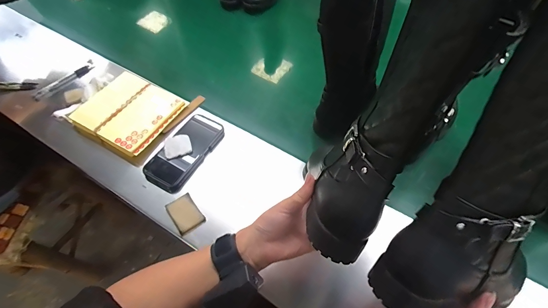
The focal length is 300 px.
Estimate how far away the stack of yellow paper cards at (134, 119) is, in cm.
61.8
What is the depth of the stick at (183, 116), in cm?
63.2
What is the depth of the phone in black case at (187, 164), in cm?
57.3
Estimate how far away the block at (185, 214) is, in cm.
50.9
